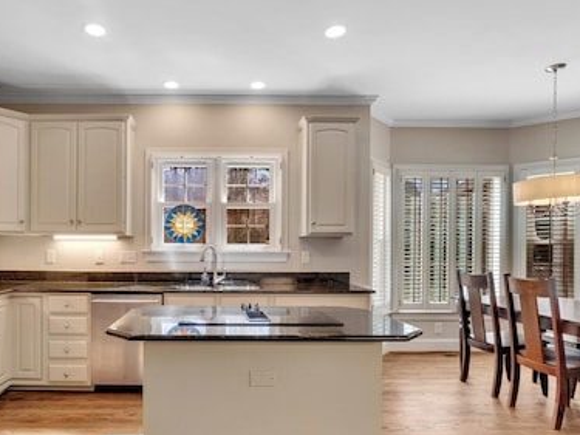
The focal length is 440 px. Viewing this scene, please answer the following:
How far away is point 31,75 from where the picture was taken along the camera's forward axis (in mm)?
3677

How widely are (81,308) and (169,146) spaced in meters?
1.80

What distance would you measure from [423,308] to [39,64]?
4770mm

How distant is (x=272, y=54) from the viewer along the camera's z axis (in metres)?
3.60

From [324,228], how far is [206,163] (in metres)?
1.32

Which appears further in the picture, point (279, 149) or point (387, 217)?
point (387, 217)

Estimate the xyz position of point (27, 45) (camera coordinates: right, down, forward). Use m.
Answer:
(-1.99, -1.30, 3.15)

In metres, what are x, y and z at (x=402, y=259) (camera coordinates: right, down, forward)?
(1.28, 0.51, 5.54)

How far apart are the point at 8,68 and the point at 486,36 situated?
3754 mm

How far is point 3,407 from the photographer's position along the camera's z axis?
298cm

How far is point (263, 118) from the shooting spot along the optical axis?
4534 millimetres

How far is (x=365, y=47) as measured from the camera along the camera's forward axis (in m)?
3.61

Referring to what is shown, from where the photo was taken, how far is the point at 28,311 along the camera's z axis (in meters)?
3.35

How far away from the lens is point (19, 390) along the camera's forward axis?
132 inches

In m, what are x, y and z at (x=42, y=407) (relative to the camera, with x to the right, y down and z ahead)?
(-1.90, 1.46, 3.04)

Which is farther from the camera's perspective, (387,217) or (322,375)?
(387,217)

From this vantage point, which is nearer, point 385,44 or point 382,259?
point 385,44

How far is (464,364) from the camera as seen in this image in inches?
170

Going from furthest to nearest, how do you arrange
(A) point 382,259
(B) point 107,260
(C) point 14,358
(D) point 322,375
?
(A) point 382,259 > (B) point 107,260 > (C) point 14,358 > (D) point 322,375

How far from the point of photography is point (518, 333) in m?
4.15

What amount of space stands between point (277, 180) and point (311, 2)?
6.20 feet

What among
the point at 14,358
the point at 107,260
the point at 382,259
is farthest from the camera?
the point at 382,259

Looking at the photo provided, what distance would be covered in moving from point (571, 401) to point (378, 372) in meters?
2.80
